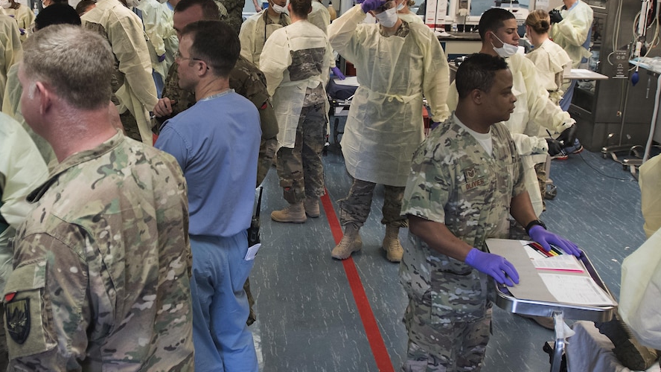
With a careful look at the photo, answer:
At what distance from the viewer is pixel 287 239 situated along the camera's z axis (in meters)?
4.90

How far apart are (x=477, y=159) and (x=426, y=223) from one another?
0.30 metres

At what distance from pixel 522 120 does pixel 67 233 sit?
3752 mm

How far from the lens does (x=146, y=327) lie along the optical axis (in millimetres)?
1539

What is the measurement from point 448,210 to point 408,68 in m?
2.08

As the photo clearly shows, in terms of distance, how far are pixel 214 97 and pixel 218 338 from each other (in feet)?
3.23

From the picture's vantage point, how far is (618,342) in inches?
107

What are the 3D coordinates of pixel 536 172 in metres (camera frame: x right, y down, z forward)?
(1.51, -0.13, 5.30)

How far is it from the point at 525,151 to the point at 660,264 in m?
1.74

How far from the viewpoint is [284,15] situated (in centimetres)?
637

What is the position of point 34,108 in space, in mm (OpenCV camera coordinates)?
(-704, -181, 1466)

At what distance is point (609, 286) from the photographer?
4.43 metres

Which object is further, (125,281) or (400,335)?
(400,335)

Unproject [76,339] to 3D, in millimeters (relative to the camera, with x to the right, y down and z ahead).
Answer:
(-553, 331, 1391)

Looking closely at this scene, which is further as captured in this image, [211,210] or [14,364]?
[211,210]

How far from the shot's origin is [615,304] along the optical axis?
6.96 feet

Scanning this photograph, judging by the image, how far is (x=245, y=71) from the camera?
3.30m

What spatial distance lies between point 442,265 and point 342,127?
5.07 metres

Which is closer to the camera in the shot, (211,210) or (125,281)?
(125,281)

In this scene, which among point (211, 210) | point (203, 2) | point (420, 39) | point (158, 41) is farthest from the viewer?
point (158, 41)

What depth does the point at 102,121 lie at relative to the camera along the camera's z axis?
1.52 metres

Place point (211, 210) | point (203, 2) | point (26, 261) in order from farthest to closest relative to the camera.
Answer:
point (203, 2)
point (211, 210)
point (26, 261)

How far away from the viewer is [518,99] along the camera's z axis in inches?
178
